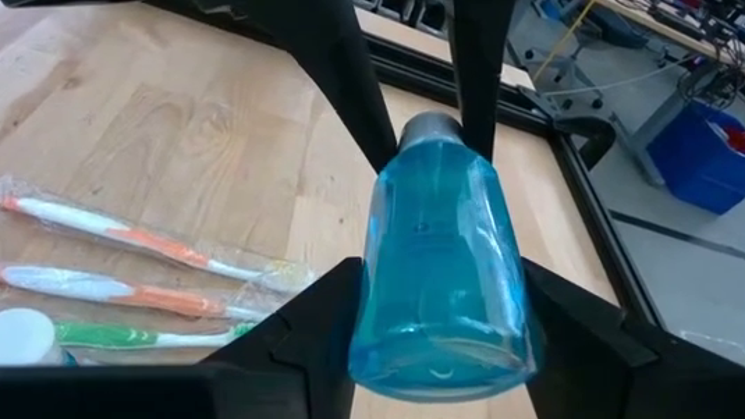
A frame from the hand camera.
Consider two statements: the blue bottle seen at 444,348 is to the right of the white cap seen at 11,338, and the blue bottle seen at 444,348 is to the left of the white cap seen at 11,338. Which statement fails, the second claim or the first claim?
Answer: the second claim
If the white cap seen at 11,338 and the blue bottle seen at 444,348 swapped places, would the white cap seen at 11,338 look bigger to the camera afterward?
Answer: yes
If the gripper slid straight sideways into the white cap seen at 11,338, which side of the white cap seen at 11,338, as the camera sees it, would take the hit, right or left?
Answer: right
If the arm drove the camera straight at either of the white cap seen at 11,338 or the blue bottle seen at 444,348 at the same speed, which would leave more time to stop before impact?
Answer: the white cap
